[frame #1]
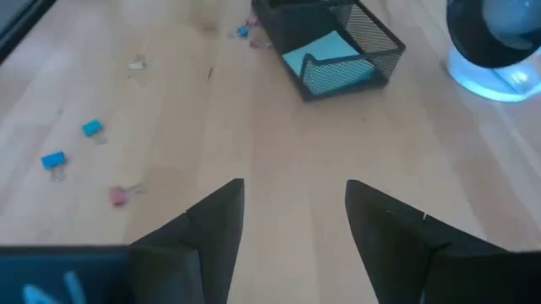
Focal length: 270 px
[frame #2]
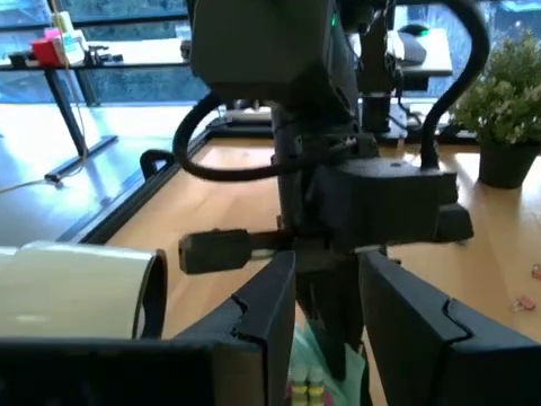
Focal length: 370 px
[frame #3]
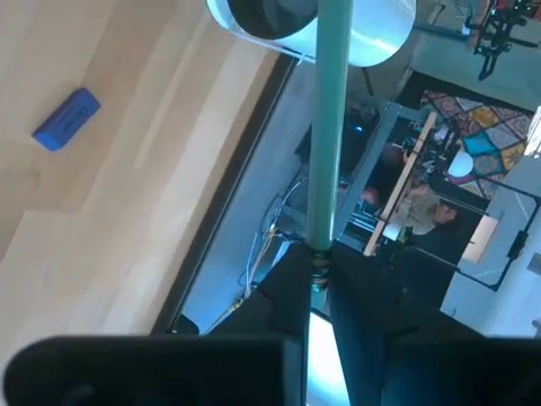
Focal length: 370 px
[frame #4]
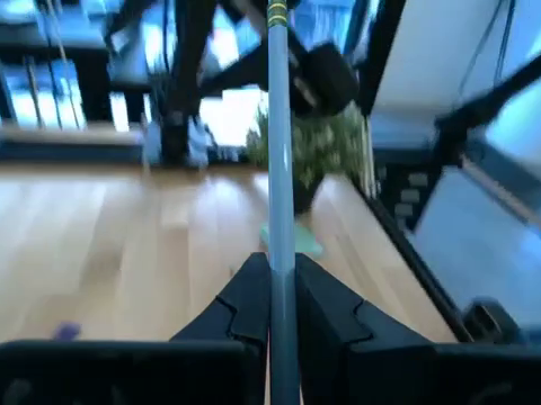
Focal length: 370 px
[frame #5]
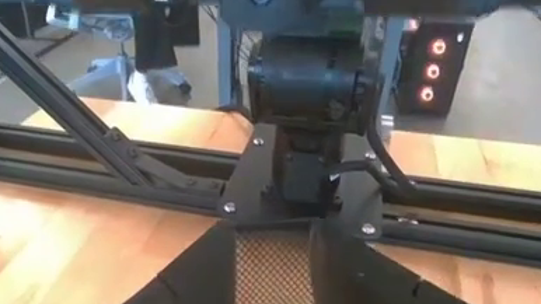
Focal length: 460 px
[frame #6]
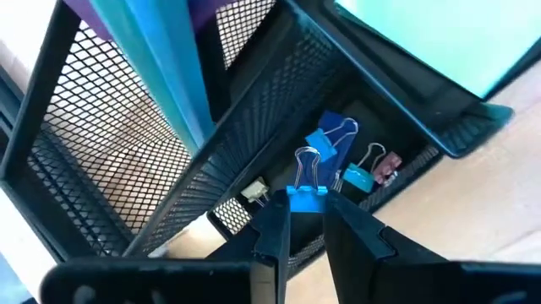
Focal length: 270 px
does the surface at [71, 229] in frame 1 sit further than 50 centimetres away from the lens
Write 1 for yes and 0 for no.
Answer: 0
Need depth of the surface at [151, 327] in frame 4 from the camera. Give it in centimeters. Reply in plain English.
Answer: 41.5 centimetres, roughly.
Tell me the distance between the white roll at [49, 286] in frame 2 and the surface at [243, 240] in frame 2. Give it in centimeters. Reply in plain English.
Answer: Somewhere around 14.9 centimetres.
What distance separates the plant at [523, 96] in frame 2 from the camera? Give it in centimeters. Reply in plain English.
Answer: Approximately 43.6 centimetres.
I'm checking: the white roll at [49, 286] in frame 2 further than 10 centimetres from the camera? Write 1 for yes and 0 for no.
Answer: 1
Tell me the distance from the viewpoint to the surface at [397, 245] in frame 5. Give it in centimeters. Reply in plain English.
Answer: About 35.8 centimetres from the camera.
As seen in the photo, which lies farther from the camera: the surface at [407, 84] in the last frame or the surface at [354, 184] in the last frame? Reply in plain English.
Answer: Farther: the surface at [354, 184] in the last frame
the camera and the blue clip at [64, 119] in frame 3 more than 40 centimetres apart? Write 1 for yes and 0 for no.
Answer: 0
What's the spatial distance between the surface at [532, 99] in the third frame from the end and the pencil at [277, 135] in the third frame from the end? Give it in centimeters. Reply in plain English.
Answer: roughly 368.0 centimetres
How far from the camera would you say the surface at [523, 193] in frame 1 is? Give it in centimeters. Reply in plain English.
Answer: 24.4 centimetres or so.
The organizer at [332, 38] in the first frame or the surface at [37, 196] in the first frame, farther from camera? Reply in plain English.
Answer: The organizer at [332, 38] in the first frame is deeper.
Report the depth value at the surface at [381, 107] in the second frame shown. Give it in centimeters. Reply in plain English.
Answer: 70.6 centimetres from the camera.
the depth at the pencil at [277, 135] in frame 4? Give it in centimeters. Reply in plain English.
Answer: Maybe 11.4 centimetres.
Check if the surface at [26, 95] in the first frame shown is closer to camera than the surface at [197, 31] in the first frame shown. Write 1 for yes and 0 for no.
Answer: 1
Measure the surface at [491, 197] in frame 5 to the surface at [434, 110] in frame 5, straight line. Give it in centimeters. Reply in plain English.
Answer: Estimated: 199.6 centimetres.
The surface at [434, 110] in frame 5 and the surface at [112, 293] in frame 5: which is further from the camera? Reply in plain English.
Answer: the surface at [434, 110] in frame 5
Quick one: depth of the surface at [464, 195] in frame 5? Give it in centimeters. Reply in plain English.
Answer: Maybe 38.4 centimetres.
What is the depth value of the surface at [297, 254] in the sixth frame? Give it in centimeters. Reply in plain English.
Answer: Looks like 16.4 centimetres.
